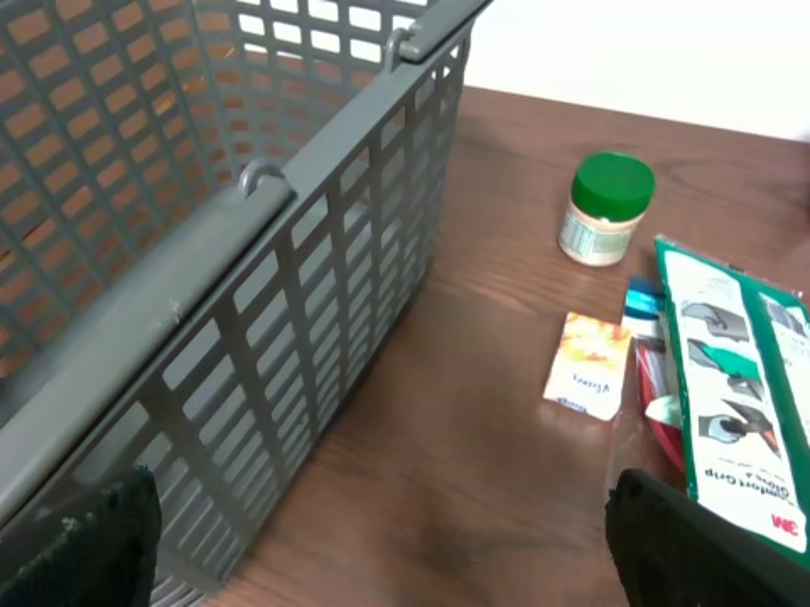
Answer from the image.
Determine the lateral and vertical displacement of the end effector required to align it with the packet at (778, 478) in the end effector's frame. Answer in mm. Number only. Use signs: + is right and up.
204, -134
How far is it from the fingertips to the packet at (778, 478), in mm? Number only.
282
